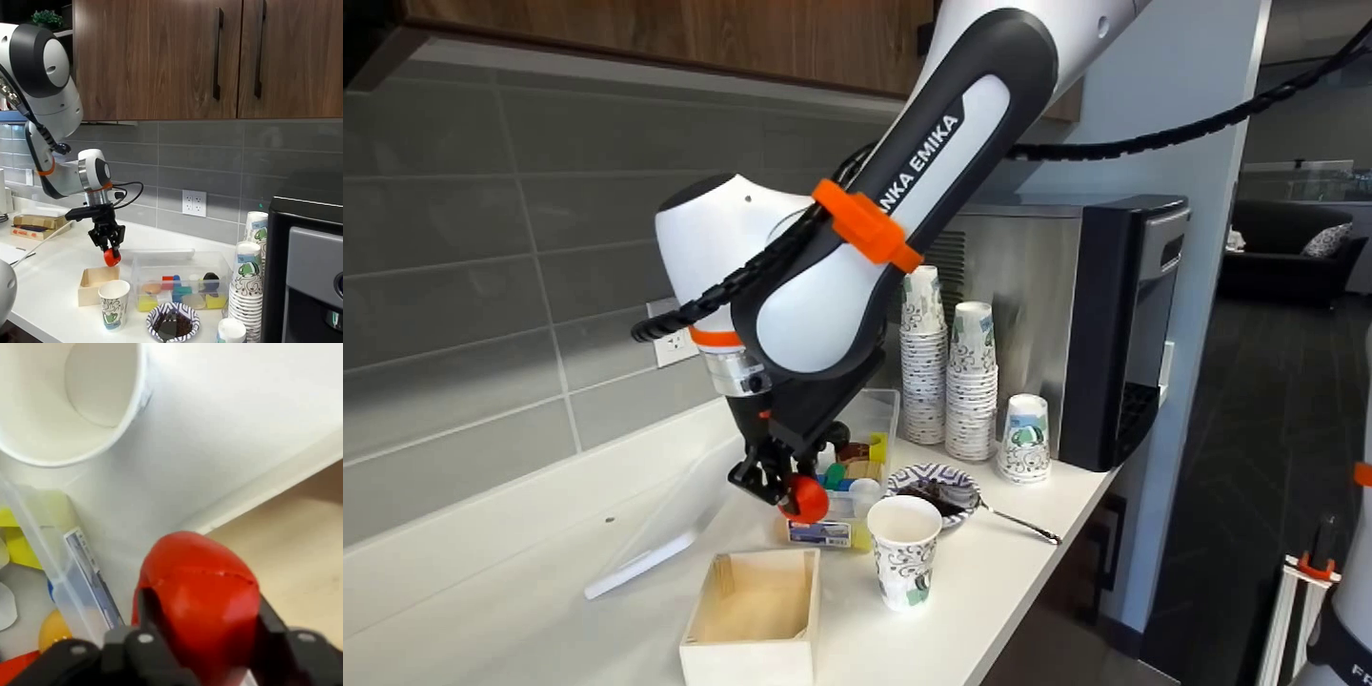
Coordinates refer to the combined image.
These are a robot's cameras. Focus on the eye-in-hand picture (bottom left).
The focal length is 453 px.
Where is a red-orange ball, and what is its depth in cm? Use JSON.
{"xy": [200, 590], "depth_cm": 14.3}
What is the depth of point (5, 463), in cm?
33.3
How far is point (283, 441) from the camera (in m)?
0.283
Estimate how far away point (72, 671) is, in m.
0.110
